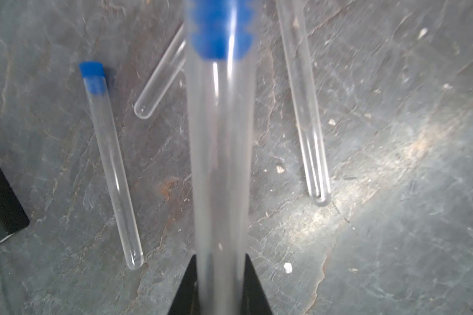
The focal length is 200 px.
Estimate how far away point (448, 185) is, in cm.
13.3
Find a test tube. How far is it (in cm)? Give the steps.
Position in the image: (92, 69)
Edges: (89, 61), (138, 268)
Apparent size = √((138 - 89)² + (268 - 61)²) = 213 px
True size ≈ 16.4 cm
Depth = focal length · true size / apparent size = 200 · 16.4 / 213 = 15.4 cm
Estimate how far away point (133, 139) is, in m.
0.167
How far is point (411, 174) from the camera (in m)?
0.136
